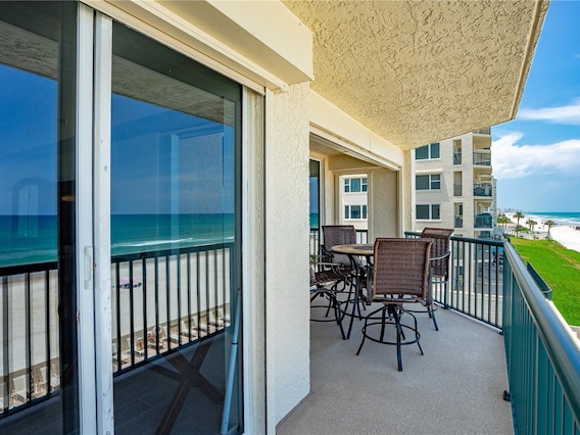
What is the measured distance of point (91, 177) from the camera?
108cm

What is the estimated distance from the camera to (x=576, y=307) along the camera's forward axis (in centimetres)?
1632

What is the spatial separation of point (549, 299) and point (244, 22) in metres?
1.70

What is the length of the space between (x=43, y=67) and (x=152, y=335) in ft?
3.62

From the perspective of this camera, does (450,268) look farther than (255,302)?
Yes

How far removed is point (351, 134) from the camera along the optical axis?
4.22 metres

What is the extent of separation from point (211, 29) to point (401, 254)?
2270 millimetres

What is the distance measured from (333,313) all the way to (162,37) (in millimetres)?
3817

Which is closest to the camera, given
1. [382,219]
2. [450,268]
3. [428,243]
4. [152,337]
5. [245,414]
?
[152,337]

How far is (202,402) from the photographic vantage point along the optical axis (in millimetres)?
1669

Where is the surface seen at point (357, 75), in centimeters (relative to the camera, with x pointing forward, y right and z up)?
(282, 59, 125)

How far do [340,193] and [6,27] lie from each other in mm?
6139

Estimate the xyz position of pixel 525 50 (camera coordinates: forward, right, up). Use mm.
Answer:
(2440, 1775, 1258)

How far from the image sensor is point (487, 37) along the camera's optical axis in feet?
7.32

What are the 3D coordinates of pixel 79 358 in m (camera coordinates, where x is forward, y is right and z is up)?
(1.07, -0.70, -0.47)

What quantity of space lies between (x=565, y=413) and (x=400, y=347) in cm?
250

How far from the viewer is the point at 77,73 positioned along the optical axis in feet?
3.46

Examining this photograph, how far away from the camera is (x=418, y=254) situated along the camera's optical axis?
284 centimetres

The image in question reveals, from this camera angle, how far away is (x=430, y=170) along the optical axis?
61.7 ft

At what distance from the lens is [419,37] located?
86.1 inches

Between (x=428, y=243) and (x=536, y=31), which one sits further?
(x=428, y=243)

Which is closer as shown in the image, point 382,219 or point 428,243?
point 428,243

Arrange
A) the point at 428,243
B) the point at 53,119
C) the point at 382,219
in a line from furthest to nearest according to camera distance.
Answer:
the point at 382,219
the point at 428,243
the point at 53,119
